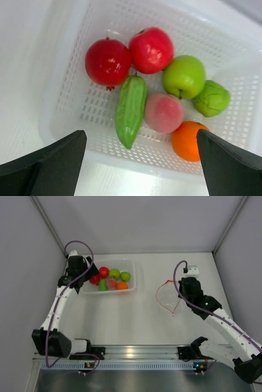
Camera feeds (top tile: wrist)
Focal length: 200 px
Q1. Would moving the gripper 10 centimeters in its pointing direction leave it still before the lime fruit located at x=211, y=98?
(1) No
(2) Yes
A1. 2

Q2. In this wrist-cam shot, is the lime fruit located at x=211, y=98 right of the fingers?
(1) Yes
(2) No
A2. 1

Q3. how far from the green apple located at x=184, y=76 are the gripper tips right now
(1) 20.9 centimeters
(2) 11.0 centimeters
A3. 1

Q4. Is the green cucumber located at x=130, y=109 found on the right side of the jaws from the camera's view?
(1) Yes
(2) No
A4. 2

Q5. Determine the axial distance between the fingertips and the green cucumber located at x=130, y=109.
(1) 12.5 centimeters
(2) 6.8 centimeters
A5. 1

